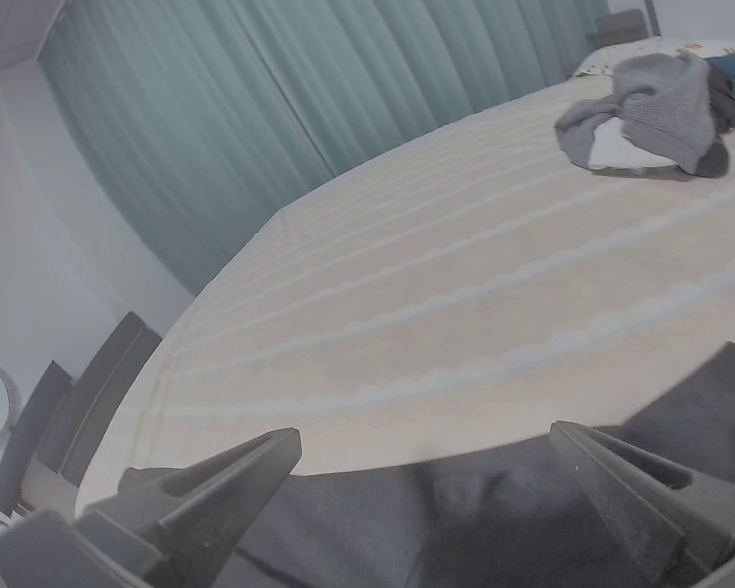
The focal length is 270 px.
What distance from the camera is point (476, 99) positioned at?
1.069 m

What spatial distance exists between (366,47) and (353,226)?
3.741 ft

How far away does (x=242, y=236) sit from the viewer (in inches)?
73.20

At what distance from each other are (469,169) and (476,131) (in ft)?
1.139

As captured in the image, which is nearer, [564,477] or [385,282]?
[564,477]

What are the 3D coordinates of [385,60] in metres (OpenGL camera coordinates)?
(0.041, 1.090, -1.047)

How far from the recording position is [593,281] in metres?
0.151

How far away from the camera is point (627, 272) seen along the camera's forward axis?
5.37 inches

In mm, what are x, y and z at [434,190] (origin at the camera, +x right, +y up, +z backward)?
(110, 178, -443)

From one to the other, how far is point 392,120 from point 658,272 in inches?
54.51

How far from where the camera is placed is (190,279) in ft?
7.362

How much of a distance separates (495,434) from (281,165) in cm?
167.4

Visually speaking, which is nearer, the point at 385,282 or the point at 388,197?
the point at 385,282

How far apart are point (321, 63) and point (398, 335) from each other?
1469 millimetres

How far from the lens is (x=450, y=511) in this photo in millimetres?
104

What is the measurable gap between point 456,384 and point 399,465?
2.40 inches

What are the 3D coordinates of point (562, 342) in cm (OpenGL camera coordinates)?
(11.7, -3.0, -13.8)

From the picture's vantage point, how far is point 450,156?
0.570 m

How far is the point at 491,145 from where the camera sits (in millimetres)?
496

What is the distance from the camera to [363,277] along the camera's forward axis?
0.338 meters

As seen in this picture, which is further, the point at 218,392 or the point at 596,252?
the point at 218,392

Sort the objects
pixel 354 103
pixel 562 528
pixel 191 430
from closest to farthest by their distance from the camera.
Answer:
pixel 562 528
pixel 191 430
pixel 354 103

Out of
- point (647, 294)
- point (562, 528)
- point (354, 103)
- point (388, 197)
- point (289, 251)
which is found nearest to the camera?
point (562, 528)
